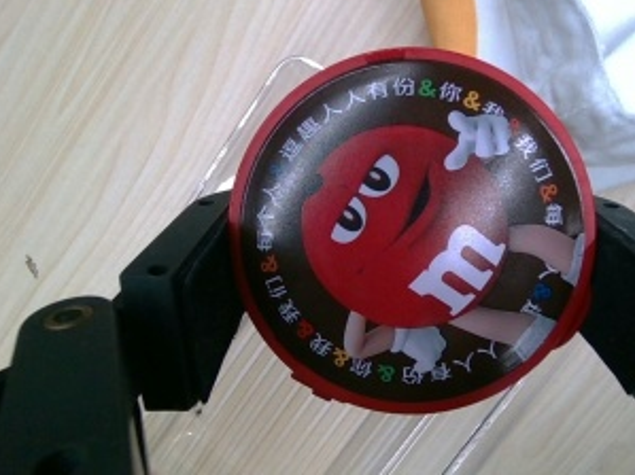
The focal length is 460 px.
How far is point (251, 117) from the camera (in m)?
0.276
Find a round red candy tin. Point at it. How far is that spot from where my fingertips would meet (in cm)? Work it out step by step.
Where the fingertips would meet: pixel (413, 251), depth: about 11.4 cm
Round red candy tin: pixel (413, 221), depth: about 7.2 cm
Forward = object depth - fingertip depth = 7.2 - 11.4 = -4.2 cm
Right of the fingertips: about -0.3 cm
Down from the fingertips: about -0.7 cm
Total distance = sqrt(forward^2 + right^2 + down^2) = sqrt((-4.2)^2 + (-0.3)^2 + (-0.7)^2) = 4.3 cm
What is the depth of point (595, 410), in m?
0.247
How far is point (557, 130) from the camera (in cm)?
7.3
